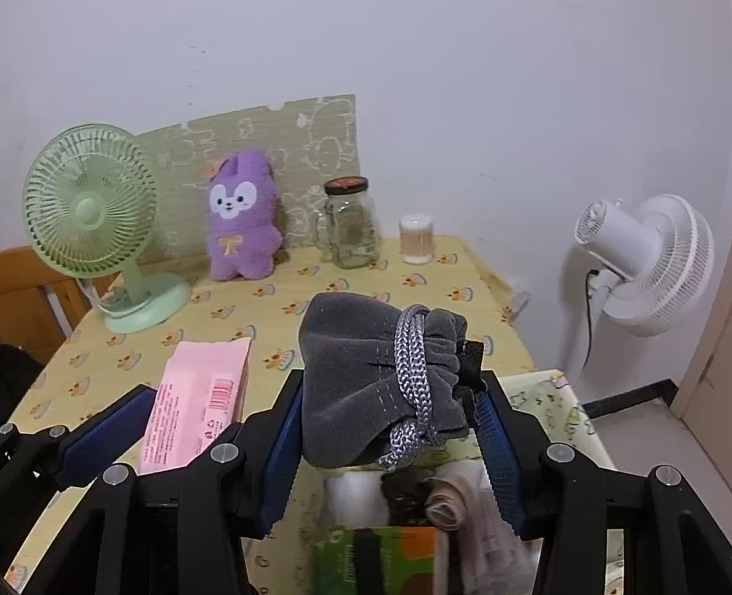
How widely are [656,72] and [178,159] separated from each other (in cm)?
100.7

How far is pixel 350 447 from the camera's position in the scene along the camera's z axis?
9.5cm

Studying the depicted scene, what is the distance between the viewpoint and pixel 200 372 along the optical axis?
0.139 meters

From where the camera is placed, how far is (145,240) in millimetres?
479

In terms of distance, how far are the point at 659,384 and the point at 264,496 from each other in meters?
1.440

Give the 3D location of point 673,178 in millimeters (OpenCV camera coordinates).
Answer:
(729, -279, 651)

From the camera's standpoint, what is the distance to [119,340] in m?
0.496

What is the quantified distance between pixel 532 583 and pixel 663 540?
0.147 metres

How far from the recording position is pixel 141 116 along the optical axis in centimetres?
56.8

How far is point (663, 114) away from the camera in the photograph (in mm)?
575

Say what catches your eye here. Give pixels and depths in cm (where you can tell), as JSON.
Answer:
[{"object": "glass jar", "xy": [350, 226]}, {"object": "grey drawstring pouch", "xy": [377, 368], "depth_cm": 10.3}, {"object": "wooden chair", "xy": [7, 294]}, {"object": "green packet", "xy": [377, 565], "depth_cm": 16.8}, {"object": "green desk fan", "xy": [93, 220], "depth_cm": 39.1}, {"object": "white floor fan", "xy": [647, 263], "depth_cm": 53.7}]

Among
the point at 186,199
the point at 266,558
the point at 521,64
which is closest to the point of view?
the point at 266,558

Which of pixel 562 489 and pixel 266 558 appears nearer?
pixel 562 489

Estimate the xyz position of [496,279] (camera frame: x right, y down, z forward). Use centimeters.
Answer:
(26.8, -3.5, 75.0)

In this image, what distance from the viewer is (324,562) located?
18.2 cm

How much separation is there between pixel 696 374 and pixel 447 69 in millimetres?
1196

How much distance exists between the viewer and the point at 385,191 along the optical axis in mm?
674

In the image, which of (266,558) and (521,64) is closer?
(266,558)
